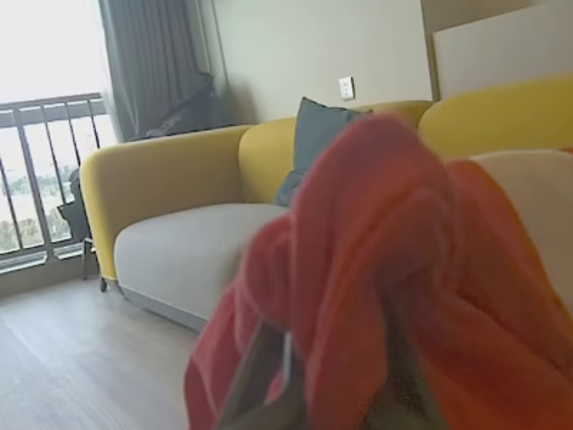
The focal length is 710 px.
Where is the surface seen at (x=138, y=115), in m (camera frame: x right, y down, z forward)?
(-0.742, -0.501, 3.602)

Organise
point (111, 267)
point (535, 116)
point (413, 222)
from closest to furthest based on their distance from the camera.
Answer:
point (413, 222) → point (535, 116) → point (111, 267)

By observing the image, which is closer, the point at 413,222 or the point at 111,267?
the point at 413,222

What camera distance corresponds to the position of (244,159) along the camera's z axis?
2863 millimetres

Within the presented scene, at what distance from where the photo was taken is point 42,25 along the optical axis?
355.1 centimetres

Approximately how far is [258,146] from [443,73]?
2.830ft

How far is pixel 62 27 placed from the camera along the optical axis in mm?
3594

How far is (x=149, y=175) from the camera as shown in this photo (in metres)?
2.839

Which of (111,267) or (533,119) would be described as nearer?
(533,119)

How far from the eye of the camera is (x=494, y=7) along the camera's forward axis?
2329mm

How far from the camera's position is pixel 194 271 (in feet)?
6.966

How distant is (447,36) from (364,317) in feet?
7.238

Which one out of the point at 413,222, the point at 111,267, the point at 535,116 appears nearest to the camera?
the point at 413,222

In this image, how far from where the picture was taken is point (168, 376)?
198.2 cm

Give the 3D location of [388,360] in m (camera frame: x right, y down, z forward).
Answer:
(0.013, 0.018, 0.085)

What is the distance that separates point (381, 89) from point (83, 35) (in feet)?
6.056

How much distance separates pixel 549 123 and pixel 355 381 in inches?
63.25

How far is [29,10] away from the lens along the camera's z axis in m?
3.523

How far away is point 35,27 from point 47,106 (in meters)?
0.385

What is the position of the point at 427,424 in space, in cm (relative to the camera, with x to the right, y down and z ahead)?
(1.5, 2.3, 7.5)

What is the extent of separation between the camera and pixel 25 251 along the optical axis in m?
3.573

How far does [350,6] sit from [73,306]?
165.6 cm

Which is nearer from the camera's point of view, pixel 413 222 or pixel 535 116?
pixel 413 222
